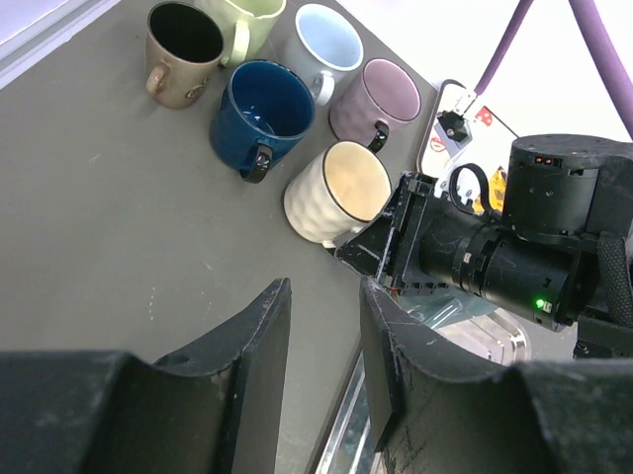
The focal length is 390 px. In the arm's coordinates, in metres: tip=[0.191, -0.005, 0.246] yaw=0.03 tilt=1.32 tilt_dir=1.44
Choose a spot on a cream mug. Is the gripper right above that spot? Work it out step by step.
Cream mug: pixel (341, 190)
Going straight down, the gripper lands at: (190, 351)
Gap right in the picture ≈ 0.119 m
Gap up in the picture ≈ 0.164 m
Picture right, in the arm's axes = (cos(yaw), sin(yaw)) = (cos(0.03), sin(0.03)) = (1.000, 0.030)
Picture up, in the arm's axes = (-sin(yaw), cos(yaw)) = (-0.030, 1.000)
Move = gap right × picture right + gap up × picture up = 0.119 × (1.000, 0.030) + 0.164 × (-0.030, 1.000) = (0.114, 0.168) m
Target = tip + move = (0.191, -0.005) + (0.114, 0.168) = (0.305, 0.163) m
Length of the move = √(0.114² + 0.168²) = 0.203 m
Lined up (within 0.02 m)? 0.203 ≥ 0.02, so no
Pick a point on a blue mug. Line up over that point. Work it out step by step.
Blue mug: pixel (264, 116)
Going straight down, the gripper lands at: (190, 351)
Gap right in the picture ≈ 0.042 m
Gap up in the picture ≈ 0.257 m
Picture right, in the arm's axes = (cos(yaw), sin(yaw)) = (cos(0.03), sin(0.03)) = (1.000, 0.030)
Picture up, in the arm's axes = (-sin(yaw), cos(yaw)) = (-0.030, 1.000)
Move = gap right × picture right + gap up × picture up = 0.042 × (1.000, 0.030) + 0.257 × (-0.030, 1.000) = (0.034, 0.258) m
Target = tip + move = (0.191, -0.005) + (0.034, 0.258) = (0.225, 0.253) m
Length of the move = √(0.034² + 0.258²) = 0.260 m
Lined up to begin with (within 0.02 m)? 0.260 ≥ 0.02, so no
